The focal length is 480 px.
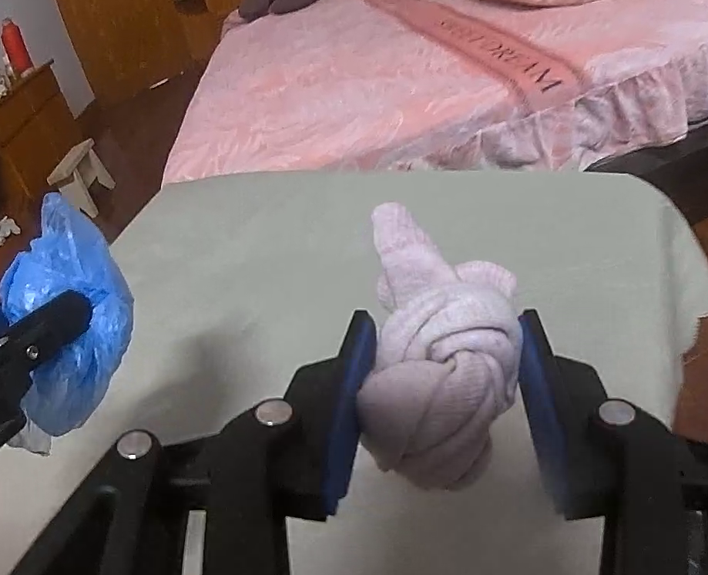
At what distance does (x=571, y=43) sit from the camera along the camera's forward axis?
0.690m

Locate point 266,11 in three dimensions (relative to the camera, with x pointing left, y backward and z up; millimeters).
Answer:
(385, -1597, 1045)

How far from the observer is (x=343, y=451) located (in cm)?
8.6

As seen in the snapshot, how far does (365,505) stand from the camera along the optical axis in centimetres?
23.6

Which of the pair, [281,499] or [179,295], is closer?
[281,499]

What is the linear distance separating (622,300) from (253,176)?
40.9cm

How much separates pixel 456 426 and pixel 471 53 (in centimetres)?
80.9

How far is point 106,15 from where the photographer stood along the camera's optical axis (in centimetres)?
288.4

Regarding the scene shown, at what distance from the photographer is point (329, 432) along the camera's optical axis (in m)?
0.083

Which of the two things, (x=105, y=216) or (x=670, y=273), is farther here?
(x=105, y=216)

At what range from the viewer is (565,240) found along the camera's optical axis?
314 millimetres

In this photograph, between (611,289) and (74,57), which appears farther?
(74,57)

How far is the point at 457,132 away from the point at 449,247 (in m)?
0.370

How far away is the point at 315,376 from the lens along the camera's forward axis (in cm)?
9.8

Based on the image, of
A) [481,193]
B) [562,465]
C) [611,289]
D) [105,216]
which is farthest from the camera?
[105,216]

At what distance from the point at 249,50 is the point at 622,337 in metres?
1.293

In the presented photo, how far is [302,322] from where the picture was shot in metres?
0.343

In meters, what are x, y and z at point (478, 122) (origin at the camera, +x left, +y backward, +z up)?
(-0.180, -0.647, 0.243)

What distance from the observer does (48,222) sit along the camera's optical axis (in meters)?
0.189

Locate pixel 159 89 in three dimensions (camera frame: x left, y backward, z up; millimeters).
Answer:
(1574, -3224, 1434)

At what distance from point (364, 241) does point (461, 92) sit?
1.344 ft

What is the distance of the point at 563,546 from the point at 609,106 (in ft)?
2.326

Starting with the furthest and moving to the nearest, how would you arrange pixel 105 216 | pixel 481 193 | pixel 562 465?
pixel 105 216 > pixel 481 193 > pixel 562 465
